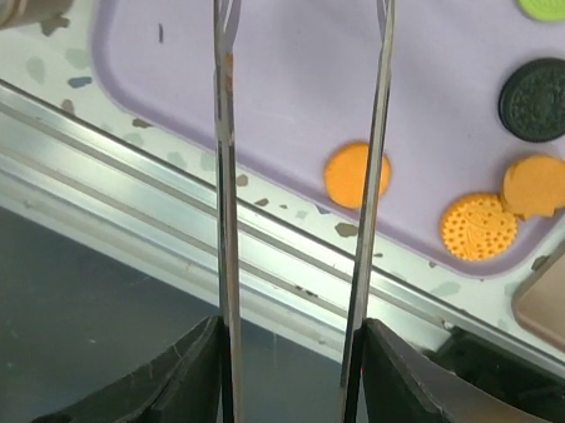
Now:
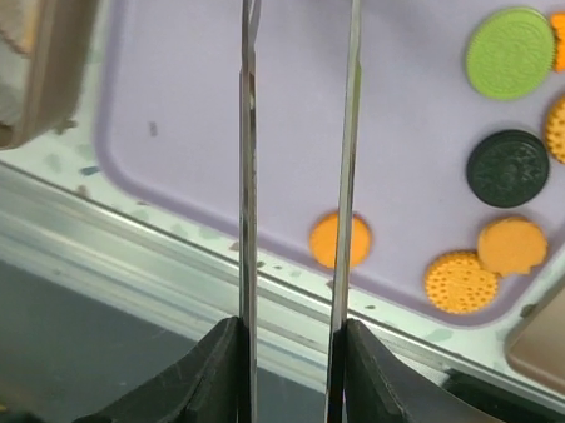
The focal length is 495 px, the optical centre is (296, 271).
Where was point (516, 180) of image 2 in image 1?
[552, 111]
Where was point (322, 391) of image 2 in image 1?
[317, 350]
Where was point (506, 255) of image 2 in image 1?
[532, 196]
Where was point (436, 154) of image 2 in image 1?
[470, 81]
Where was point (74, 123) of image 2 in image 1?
[67, 21]
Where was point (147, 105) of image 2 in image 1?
[157, 4]
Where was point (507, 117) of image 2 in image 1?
[549, 42]
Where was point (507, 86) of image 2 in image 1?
[555, 6]
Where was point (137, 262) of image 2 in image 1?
[124, 195]
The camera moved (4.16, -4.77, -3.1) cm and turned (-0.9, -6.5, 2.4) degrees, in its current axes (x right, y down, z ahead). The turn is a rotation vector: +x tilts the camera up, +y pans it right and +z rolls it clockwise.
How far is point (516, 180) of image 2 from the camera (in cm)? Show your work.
Match in image 1: (552, 111)
Lens distortion: small
Corrected for the turn = (552, 111) rotated by (0.9, 6.5, -2.4) degrees = (622, 78)
Disparity in x = 622 - 516 = 106 px
Pixels from centre = 622 - 296 = 326 px
Depth = (focal length * move right - pixels from centre * move ahead) / disparity = (495 * 4.16 - 326 * (-3.1)) / 106 = (2059.2 - (-1010.6)) / 106 = 3069.8 / 106 = 29.0 cm
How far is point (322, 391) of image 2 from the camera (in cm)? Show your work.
Match in image 1: (317, 350)
Lens distortion: small
Corrected for the turn = (317, 350) rotated by (0.9, 6.5, -2.4) degrees = (377, 341)
Disparity in x = 377 - 322 = 55 px
Pixels from centre = 377 - 296 = 81 px
Depth = (focal length * move right - pixels from centre * move ahead) / disparity = (495 * 4.16 - 81 * (-3.1)) / 55 = (2059.2 - (-251.1)) / 55 = 2310.3 / 55 = 42.0 cm
